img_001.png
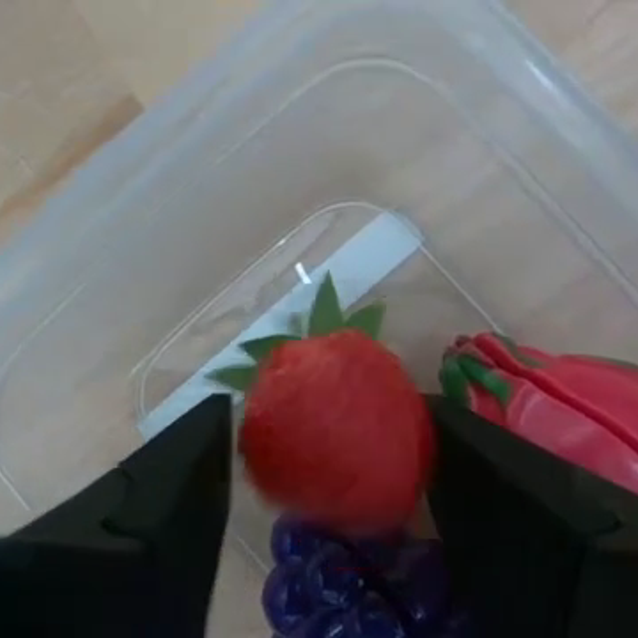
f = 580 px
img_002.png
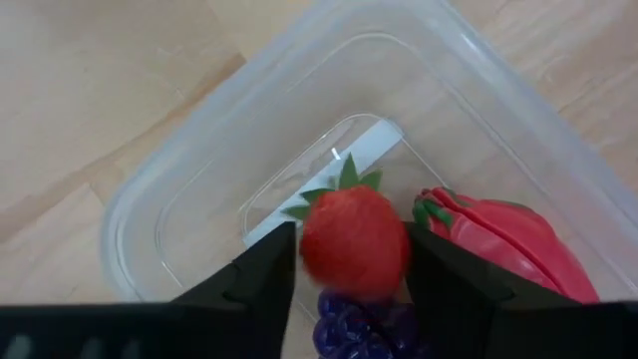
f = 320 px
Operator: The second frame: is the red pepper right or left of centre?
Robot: right
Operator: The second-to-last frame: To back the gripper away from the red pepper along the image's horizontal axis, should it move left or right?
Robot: left
